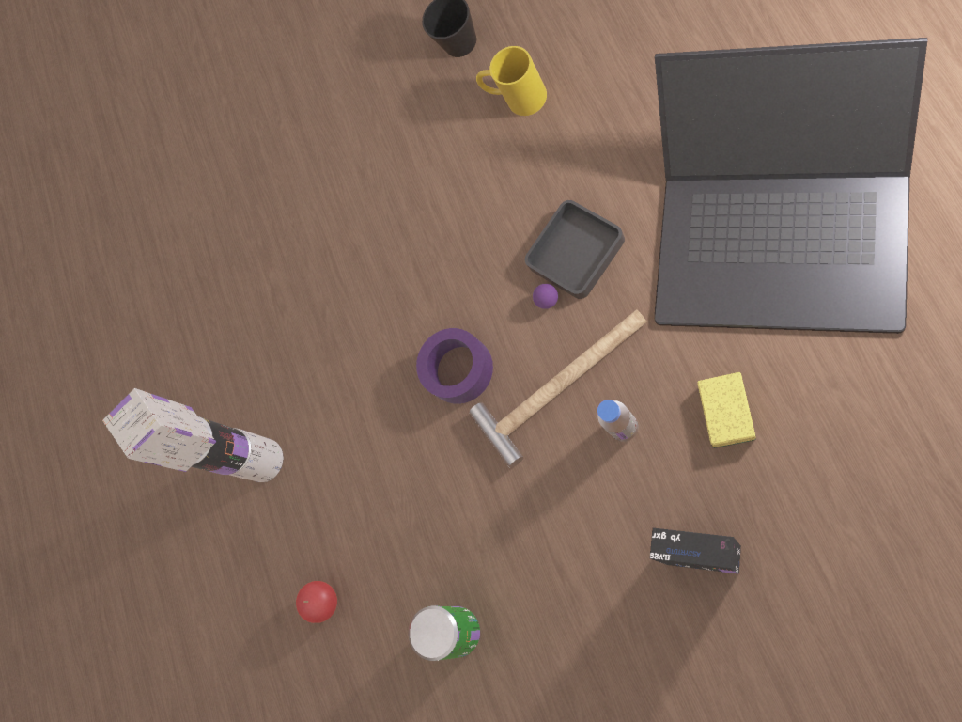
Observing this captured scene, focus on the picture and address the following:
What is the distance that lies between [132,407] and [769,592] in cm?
90.6

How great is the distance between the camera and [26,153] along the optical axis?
6.408 ft

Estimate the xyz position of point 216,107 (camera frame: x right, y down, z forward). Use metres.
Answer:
(-0.508, -0.486, 1.828)

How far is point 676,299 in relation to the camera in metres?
1.442

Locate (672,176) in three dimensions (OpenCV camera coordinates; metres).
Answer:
(0.298, -0.288, 1.485)

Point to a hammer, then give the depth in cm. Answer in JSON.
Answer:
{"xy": [550, 391], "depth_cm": 145.5}

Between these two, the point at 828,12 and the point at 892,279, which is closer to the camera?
the point at 892,279

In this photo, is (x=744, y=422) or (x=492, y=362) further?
(x=492, y=362)

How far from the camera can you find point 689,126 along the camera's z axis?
4.630 feet

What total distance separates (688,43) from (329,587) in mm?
1044

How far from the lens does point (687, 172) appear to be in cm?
147.2

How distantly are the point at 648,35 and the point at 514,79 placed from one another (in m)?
0.233

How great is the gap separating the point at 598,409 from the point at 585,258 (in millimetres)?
302

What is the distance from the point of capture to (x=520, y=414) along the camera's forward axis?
1460 mm

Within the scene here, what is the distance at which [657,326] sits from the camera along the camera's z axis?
1.453 meters

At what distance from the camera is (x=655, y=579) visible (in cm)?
136.3

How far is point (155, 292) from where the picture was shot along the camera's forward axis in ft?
5.787
